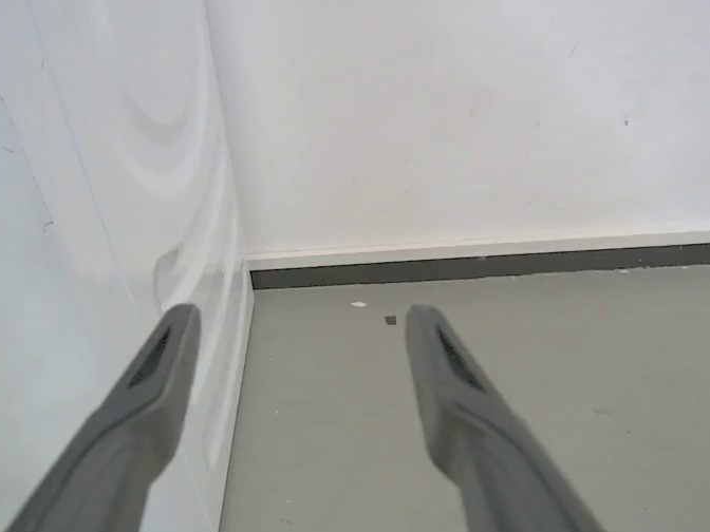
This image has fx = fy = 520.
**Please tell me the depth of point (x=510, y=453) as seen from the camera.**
The distance between the lens and point (x=510, y=453) is 8 centimeters.

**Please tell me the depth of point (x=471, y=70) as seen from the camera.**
The distance between the lens and point (x=471, y=70) is 72 centimeters.

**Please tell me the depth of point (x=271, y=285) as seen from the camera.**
The distance between the lens and point (x=271, y=285) is 88 centimeters.

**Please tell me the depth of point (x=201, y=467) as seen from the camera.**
The distance between the lens and point (x=201, y=467) is 47 centimeters.

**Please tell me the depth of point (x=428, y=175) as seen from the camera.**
The distance between the lens and point (x=428, y=175) is 80 centimeters.

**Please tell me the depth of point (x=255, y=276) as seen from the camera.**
The distance between the lens and point (x=255, y=276) is 87 centimeters.

